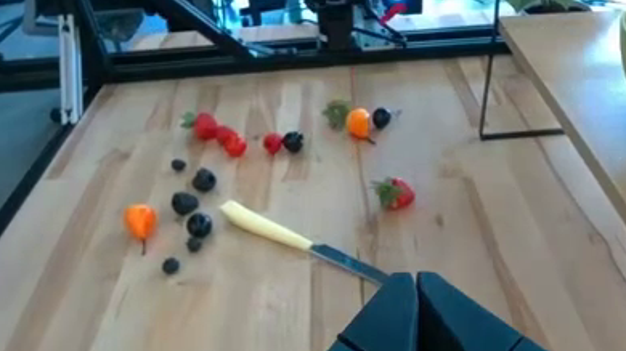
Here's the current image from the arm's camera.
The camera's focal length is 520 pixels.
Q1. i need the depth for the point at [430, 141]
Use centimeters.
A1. The depth is 61.5 centimeters.

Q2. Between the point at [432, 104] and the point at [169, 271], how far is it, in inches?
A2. The distance is about 15.5 inches.

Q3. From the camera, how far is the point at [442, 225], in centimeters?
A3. Somewhere near 49.8 centimeters.

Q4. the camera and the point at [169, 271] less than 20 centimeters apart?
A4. No

